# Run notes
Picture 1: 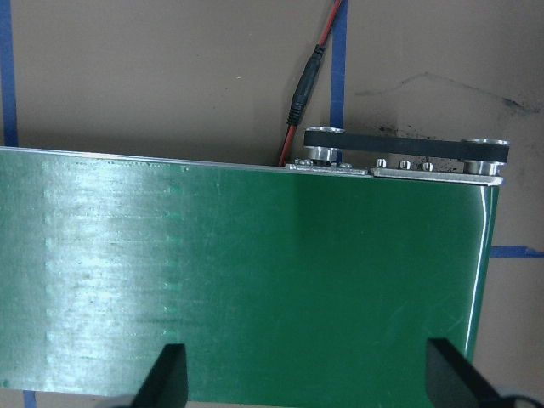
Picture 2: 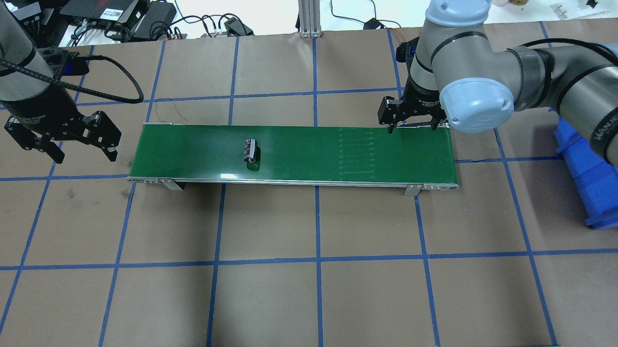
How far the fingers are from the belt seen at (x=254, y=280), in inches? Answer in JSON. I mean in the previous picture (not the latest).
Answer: {"result_in": 3}
